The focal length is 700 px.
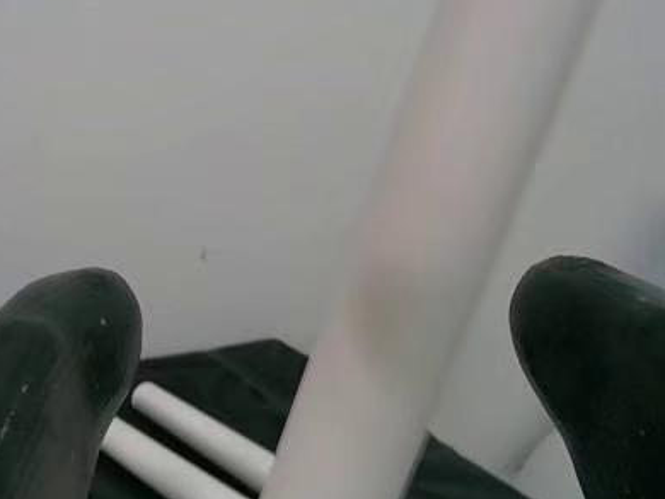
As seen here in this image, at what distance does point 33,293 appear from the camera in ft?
0.274

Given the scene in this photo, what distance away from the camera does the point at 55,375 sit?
6.7cm

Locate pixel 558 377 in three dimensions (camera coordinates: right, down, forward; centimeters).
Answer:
(2.8, 1.6, 9.1)

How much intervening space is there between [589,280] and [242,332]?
27.96 inches

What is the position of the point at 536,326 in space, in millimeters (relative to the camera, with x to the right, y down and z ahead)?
(27, 10, 97)

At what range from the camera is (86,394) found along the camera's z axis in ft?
0.252

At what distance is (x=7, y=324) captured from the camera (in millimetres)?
73

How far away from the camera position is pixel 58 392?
0.067 metres

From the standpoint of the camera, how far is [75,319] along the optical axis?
0.260ft

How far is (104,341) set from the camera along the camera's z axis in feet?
0.274

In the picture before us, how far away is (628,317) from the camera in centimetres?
8.2

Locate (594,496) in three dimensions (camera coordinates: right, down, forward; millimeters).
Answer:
(30, 28, 84)

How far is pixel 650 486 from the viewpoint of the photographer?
0.073 m
